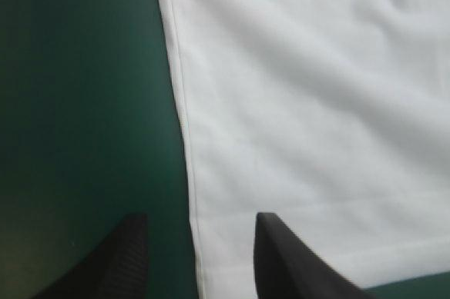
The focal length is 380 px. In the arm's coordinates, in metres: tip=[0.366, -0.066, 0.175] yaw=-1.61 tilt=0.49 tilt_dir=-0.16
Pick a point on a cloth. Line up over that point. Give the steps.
Cloth: at (310, 78)
Going straight down, the gripper lands at: (193, 216)
Error right in the picture ≈ 0.070 m
Error up in the picture ≈ 0.078 m
Picture right, in the arm's axes = (cos(yaw), sin(yaw)) = (cos(-1.61), sin(-1.61)) = (-0.039, -0.999)
Picture up, in the arm's axes = (-sin(yaw), cos(yaw)) = (0.999, -0.039)
Move = error right × picture right + error up × picture up = 0.070 × (-0.039, -0.999) + 0.078 × (0.999, -0.039) = (0.075, -0.073) m
Target = tip + move = (0.366, -0.066) + (0.075, -0.073) = (0.441, -0.139) m
Length of the move = √(0.075² + (-0.073)²) = 0.105 m
Lined up to begin with (within 0.02 m)? 0.105 ≥ 0.02, so no
